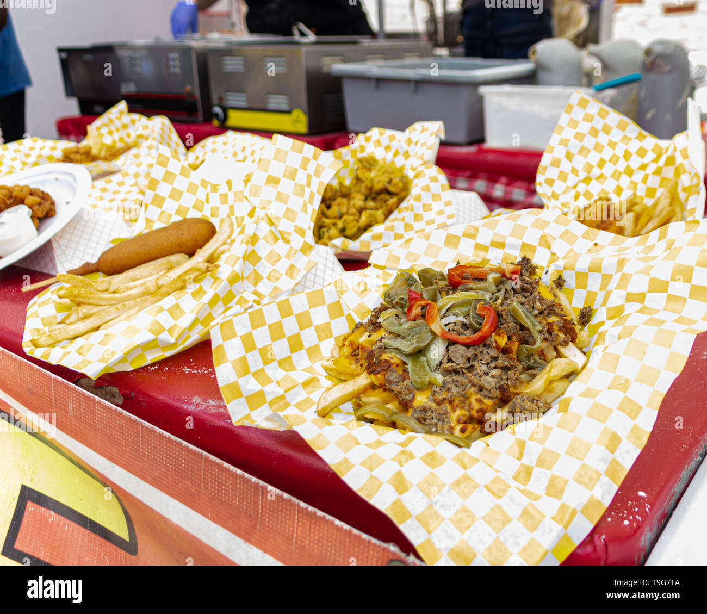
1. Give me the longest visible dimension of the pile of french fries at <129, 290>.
18.9 cm.
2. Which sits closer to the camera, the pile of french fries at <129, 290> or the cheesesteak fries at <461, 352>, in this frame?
The cheesesteak fries.
